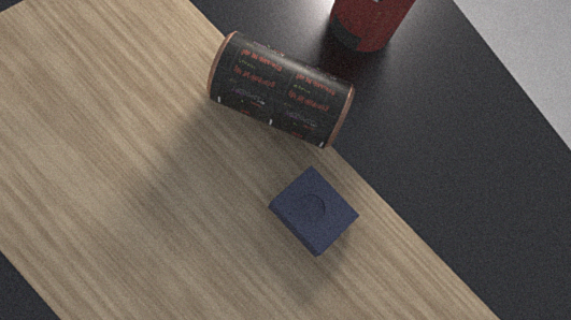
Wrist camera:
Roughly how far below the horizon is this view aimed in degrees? 69 degrees.
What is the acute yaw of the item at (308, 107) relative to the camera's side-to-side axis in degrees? 22 degrees.
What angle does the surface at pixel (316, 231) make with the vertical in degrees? 90 degrees.
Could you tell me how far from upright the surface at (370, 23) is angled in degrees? 0 degrees.
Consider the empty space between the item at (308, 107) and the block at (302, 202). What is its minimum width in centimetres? 1.9 cm.
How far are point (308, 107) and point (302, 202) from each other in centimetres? 8.4 cm.
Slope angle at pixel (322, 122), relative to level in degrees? 48 degrees.
